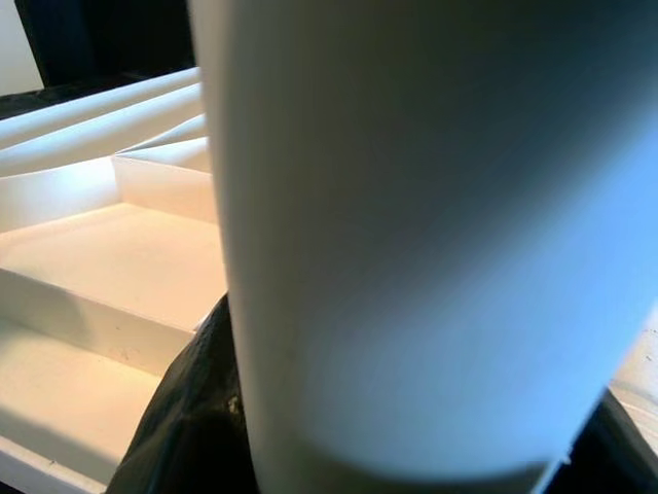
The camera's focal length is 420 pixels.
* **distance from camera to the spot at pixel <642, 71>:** 4.1 cm
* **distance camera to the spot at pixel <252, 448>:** 6.2 cm
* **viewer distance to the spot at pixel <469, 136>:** 4.4 cm
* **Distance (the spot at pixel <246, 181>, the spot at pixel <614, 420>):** 6.4 cm
